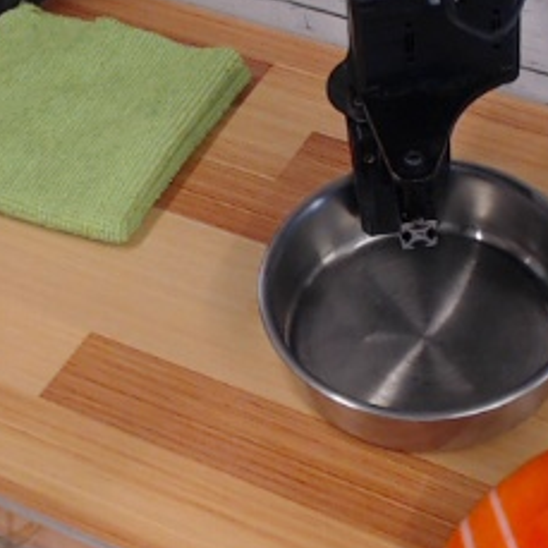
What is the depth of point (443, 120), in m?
0.41
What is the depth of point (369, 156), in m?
0.43
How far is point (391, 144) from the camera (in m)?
0.41
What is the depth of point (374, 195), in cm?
44.6
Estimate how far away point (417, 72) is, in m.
0.42
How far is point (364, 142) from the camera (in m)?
0.43
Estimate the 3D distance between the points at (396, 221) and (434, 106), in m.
0.06
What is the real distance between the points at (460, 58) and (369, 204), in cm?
5.8
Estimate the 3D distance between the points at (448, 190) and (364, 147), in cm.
3.5
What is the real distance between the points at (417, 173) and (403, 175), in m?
0.004
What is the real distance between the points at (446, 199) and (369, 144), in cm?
3.7
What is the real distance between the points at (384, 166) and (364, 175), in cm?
0.7
